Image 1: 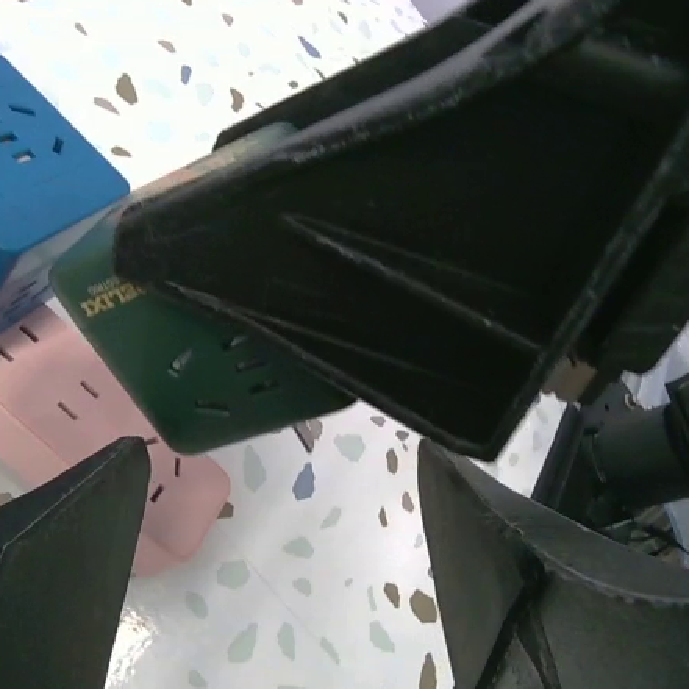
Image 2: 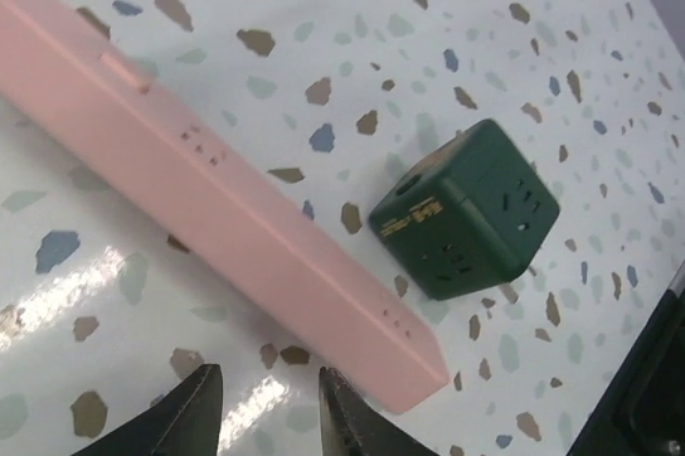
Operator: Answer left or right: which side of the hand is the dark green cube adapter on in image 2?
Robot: right
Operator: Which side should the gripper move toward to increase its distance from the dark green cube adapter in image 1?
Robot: right
